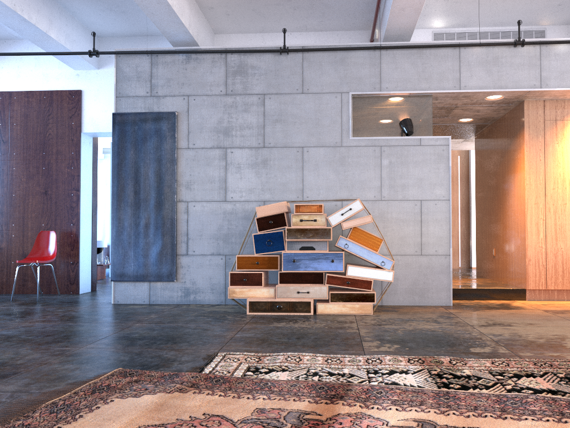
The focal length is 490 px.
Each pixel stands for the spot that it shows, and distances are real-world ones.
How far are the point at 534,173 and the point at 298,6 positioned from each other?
3.91m

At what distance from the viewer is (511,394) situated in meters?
2.59

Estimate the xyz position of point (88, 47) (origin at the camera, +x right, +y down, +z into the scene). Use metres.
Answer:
(-3.24, -2.63, 7.33)

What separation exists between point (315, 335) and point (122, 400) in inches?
81.7

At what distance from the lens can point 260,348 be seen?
385 centimetres

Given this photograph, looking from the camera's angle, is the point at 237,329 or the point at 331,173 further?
the point at 331,173

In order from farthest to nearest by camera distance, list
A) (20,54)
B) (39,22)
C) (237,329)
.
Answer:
(20,54)
(39,22)
(237,329)

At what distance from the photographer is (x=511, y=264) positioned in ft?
23.5

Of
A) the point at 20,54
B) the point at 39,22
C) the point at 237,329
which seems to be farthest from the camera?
the point at 20,54

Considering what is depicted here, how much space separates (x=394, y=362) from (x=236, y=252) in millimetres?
3479

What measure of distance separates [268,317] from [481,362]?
257 cm

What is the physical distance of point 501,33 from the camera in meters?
7.28

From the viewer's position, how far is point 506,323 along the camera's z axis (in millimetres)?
4917

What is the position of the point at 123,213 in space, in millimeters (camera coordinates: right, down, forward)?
(-2389, -152, 6445)

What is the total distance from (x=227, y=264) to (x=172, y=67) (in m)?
2.70

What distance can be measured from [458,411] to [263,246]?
3.58 meters

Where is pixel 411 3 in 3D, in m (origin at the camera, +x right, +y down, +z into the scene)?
(1.18, -2.47, 5.51)

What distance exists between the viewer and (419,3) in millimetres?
5505

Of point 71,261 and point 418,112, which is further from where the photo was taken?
point 71,261

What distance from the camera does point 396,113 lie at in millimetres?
6409

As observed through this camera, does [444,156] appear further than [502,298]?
No

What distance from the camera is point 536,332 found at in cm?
443

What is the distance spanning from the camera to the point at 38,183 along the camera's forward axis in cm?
762
